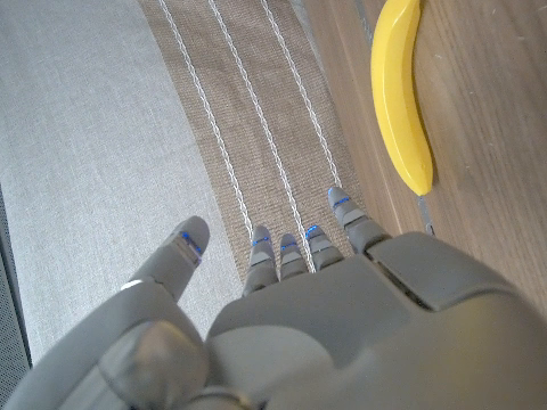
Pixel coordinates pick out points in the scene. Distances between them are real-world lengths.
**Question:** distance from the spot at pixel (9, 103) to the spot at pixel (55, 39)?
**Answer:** 18.4 cm.

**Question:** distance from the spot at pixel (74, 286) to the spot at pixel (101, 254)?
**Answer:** 9.1 cm.

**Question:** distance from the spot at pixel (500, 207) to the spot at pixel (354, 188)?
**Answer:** 37.4 cm.

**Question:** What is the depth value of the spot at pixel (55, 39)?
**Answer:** 68.0 cm.

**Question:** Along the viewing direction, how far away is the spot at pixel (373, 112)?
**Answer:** 36.0 cm.

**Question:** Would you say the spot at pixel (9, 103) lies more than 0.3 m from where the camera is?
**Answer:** Yes.

